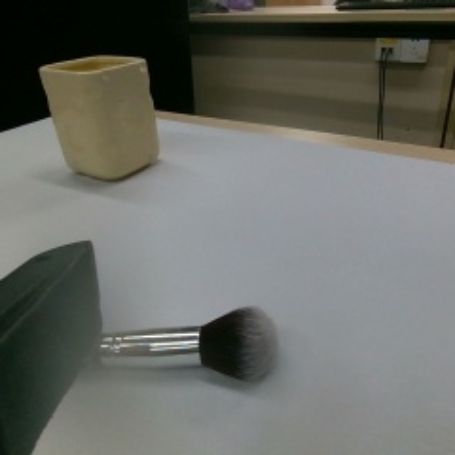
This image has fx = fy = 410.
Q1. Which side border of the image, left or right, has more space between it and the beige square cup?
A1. right

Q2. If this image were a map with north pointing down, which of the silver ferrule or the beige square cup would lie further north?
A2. the silver ferrule

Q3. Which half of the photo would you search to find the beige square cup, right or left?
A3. left

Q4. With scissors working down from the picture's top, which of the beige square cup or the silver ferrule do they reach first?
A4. the beige square cup

